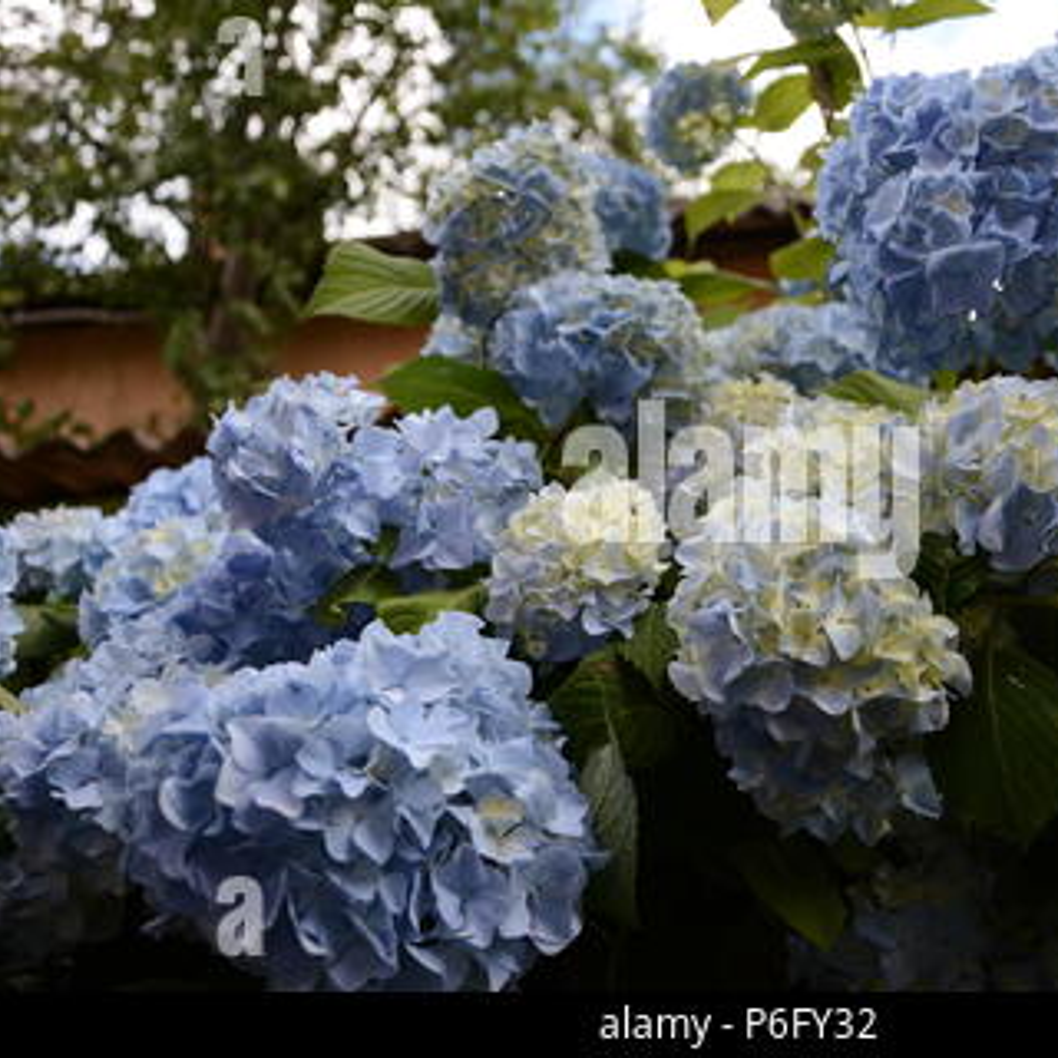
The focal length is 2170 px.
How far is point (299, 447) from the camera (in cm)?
99.7
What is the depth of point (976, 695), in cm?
91.0
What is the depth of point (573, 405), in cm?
125.5
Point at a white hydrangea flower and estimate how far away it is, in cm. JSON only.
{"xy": [576, 567], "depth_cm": 96.9}
